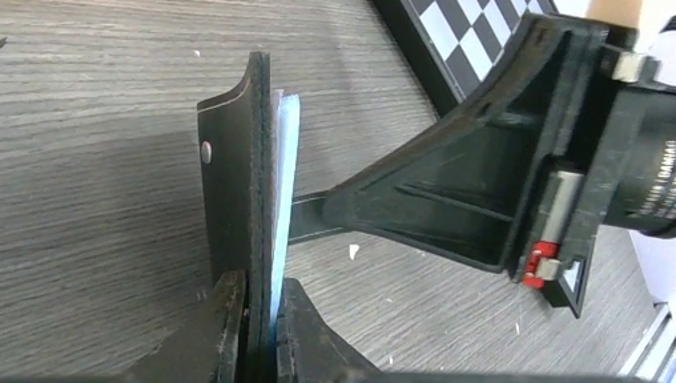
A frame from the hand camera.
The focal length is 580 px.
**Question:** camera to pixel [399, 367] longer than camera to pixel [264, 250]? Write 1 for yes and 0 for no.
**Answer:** 1

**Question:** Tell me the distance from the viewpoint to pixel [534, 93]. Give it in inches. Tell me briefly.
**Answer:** The camera is 9 inches from pixel [534, 93].

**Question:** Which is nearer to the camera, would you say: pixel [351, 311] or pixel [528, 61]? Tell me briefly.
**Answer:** That would be pixel [528, 61].

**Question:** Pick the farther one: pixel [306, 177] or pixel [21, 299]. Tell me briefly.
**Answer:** Pixel [306, 177], by depth.

